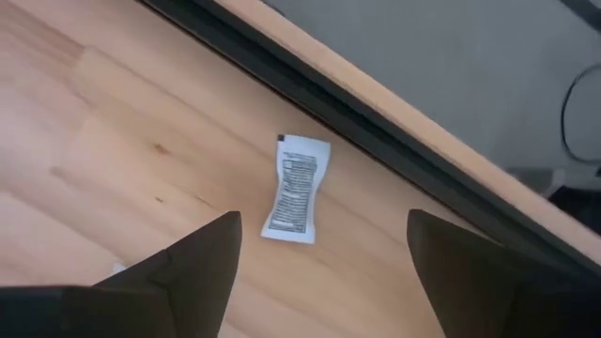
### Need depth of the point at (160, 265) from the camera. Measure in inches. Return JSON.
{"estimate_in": 2.5}

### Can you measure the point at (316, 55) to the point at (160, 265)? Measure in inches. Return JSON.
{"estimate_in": 6.0}

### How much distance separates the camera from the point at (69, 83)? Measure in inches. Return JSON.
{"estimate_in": 6.8}

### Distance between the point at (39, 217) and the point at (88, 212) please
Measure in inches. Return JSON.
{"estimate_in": 1.1}

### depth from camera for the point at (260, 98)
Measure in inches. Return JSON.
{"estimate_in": 7.1}

